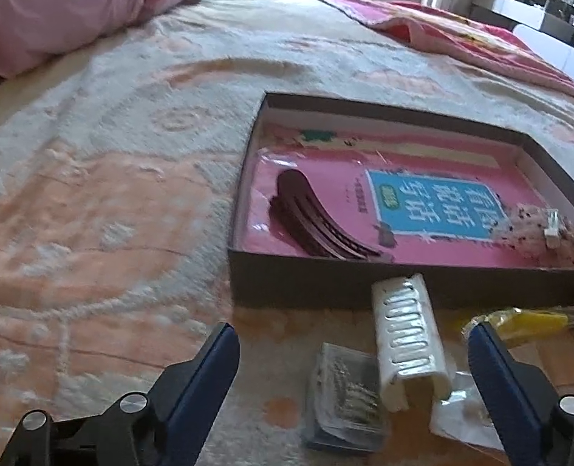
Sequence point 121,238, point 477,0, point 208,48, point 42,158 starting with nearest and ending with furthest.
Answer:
1. point 121,238
2. point 42,158
3. point 208,48
4. point 477,0

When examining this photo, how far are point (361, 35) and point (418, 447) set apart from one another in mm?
823

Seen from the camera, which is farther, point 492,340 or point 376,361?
point 376,361

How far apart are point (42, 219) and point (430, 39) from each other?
787mm

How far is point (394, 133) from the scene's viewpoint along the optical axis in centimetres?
36.8

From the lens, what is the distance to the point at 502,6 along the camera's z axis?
6.616 ft

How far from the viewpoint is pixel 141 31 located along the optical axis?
24.84 inches

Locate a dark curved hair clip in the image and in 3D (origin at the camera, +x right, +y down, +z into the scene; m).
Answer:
(319, 217), at (0.022, -0.011, 0.251)

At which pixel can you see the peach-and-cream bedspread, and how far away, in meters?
(48, 238), 0.228 meters

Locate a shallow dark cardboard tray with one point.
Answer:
(431, 284)

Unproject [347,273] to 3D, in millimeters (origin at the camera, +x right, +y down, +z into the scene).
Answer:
(30, 20, 185)

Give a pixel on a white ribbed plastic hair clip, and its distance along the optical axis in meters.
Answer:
(410, 341), 0.142 meters

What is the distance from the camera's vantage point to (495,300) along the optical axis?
19.9 cm

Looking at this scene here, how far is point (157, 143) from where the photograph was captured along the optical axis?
1.107ft

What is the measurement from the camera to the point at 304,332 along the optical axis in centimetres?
19.1

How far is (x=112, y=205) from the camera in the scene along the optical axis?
0.262m

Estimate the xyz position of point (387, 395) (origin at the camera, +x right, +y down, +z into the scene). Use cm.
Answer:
(3.6, 6.2, 12.9)

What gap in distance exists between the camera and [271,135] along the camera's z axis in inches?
13.93

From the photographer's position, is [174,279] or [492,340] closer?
[492,340]

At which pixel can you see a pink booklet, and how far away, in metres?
(413, 214), 0.271 metres

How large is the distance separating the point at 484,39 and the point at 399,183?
3.588ft

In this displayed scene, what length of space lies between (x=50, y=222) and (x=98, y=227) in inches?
1.76
